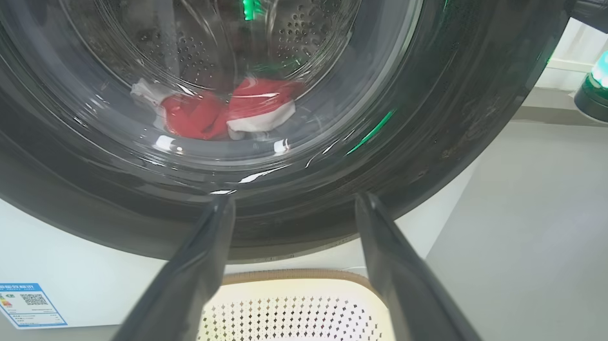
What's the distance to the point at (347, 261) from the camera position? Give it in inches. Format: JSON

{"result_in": 17.4}

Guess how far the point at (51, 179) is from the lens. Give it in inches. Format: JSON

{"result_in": 10.0}

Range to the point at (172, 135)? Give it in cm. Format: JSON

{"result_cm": 31.1}

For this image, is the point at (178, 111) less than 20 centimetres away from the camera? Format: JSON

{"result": false}

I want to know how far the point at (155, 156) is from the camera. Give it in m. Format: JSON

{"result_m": 0.304}

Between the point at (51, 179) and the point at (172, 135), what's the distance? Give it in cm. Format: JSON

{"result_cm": 10.7}

